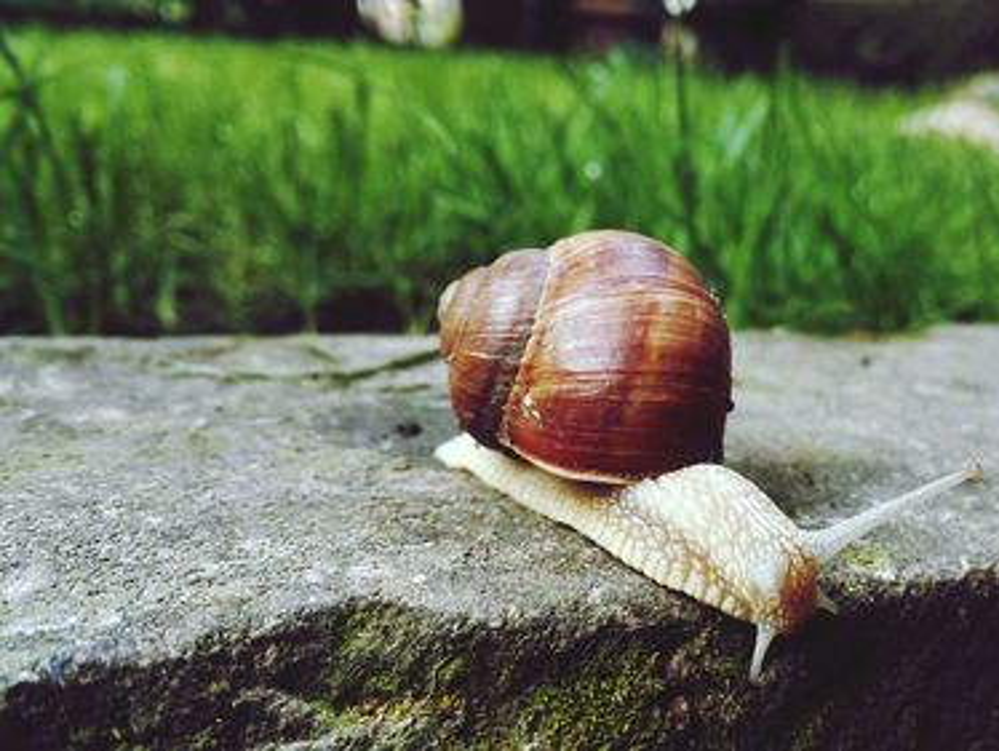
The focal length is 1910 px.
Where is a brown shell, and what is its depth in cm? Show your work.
Position in the image: (591, 359)
Edges: (442, 324), (727, 388)
Size in the image = √((727 − 442)² + (388 − 324)²) = 292 px
True size ≈ 3.9 cm
Distance from the camera = focal length × true size ÷ size in the image = 1910 × 3.9 ÷ 292 = 25.5 cm
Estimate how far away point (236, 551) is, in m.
0.237
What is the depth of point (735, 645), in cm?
23.9
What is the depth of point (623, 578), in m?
0.242
